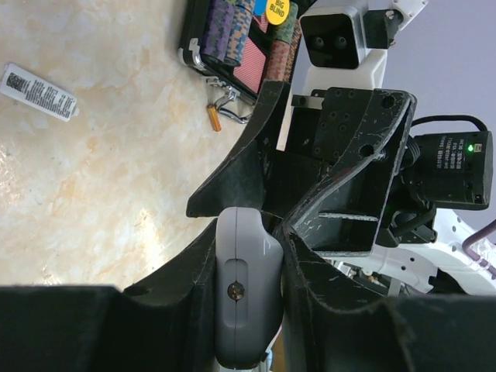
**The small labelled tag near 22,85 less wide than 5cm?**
Yes

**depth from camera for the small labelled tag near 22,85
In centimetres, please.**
25.7cm

